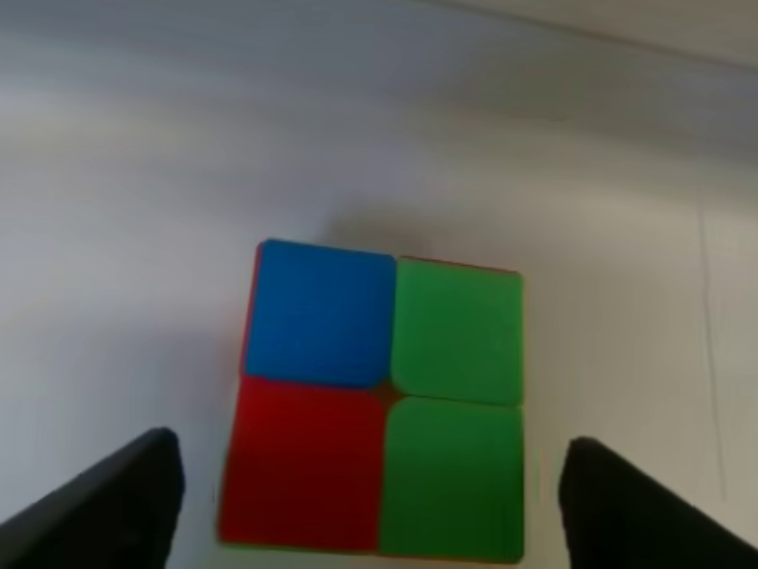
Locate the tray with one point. This photo doesn't show any tray.
Give me the in-plane correction for aiming the gripper at the cube located at 383,405. Give it in mm. A rough figure will do. 2 mm to the right; 10 mm up
